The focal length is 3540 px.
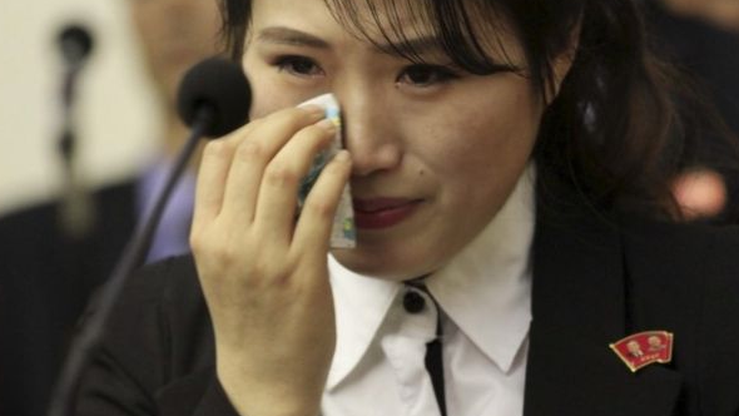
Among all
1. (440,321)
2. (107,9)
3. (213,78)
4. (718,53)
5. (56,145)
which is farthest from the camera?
(107,9)

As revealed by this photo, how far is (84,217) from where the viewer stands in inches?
244

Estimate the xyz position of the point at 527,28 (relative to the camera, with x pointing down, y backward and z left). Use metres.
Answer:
(-0.19, -3.84, -0.17)

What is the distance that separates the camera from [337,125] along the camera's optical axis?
3.65 meters

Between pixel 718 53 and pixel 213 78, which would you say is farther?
pixel 718 53

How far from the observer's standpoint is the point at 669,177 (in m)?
4.58

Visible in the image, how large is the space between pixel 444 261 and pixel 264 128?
36cm

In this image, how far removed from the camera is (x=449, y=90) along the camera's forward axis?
3.76 m

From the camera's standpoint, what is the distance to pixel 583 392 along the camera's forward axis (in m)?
3.93

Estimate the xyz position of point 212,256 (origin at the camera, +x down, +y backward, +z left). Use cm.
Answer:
(5, -366, 16)

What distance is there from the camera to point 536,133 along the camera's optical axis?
4.05 m

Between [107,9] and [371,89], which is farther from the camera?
[107,9]

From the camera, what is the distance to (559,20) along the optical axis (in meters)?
3.95

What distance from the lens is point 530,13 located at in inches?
151

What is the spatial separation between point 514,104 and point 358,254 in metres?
0.23

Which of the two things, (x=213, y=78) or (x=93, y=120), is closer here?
(x=213, y=78)

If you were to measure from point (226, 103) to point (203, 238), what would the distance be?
29 cm

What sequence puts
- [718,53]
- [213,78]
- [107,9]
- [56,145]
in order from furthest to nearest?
[107,9]
[718,53]
[56,145]
[213,78]

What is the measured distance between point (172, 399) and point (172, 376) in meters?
0.14

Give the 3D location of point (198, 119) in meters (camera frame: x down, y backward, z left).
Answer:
(-0.09, -3.41, 0.16)

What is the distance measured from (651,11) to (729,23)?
9.24 ft

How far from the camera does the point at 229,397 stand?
3776 millimetres

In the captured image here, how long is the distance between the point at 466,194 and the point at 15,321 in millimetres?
3270
